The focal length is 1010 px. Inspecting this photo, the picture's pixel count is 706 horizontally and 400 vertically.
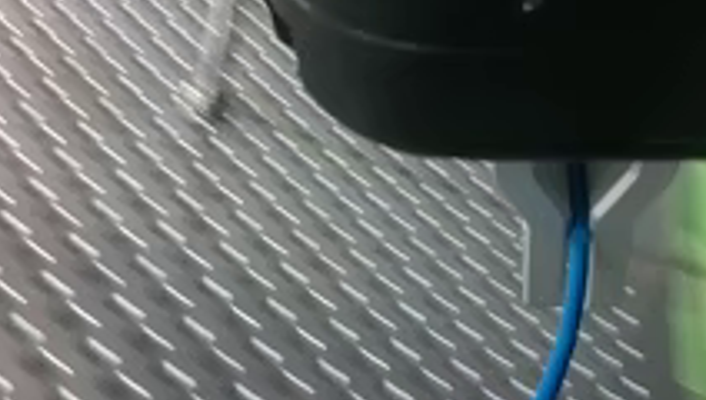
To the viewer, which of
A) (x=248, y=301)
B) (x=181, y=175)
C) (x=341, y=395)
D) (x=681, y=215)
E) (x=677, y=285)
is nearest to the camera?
(x=341, y=395)

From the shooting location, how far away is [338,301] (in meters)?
0.330

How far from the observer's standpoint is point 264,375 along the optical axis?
293 millimetres

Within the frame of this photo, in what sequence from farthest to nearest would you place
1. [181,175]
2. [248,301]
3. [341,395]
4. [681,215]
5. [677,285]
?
[681,215] → [677,285] → [181,175] → [248,301] → [341,395]

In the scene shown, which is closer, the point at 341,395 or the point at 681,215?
the point at 341,395

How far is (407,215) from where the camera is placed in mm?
385

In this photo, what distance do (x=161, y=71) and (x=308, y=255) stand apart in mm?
118

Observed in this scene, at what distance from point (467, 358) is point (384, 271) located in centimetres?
4.6

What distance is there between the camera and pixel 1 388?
265mm

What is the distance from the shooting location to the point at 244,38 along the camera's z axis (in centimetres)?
46.7

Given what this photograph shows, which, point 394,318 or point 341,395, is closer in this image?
point 341,395

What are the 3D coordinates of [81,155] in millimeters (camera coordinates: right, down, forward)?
(-90, -15, 358)

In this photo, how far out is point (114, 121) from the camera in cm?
38.1

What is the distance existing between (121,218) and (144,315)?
4.6 centimetres

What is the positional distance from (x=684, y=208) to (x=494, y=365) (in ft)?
0.590

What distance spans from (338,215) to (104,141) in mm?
83

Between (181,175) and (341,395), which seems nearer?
(341,395)

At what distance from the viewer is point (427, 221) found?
0.385m

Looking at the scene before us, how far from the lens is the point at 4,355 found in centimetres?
27.4

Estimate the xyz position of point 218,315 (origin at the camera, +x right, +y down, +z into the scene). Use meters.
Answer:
(-0.040, 0.034, 0.308)

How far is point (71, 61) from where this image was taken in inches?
16.03

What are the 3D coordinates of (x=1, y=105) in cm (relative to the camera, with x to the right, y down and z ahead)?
(-11.8, -3.2, 36.8)

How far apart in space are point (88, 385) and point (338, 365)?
0.071 m
